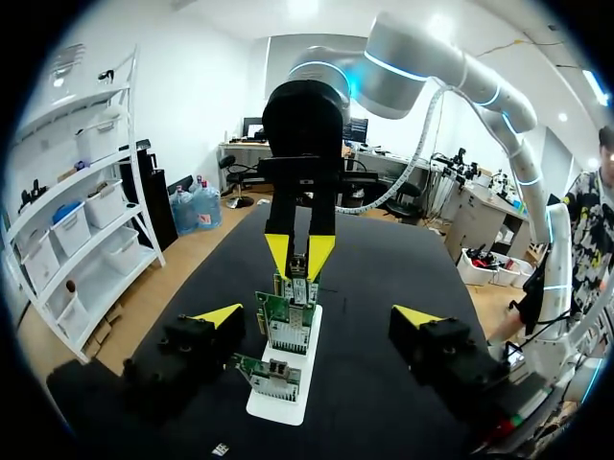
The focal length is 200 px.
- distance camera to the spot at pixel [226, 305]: 347mm
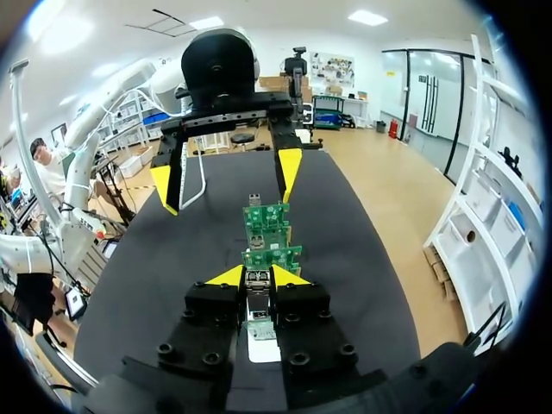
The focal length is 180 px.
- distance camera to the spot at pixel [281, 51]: 2891mm
